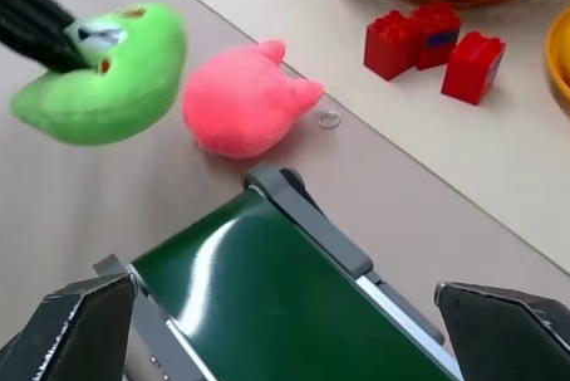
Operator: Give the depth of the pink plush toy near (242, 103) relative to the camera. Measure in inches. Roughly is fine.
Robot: About 14 in from the camera.
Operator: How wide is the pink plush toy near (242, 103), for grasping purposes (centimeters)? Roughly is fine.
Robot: I'd estimate 8 cm.
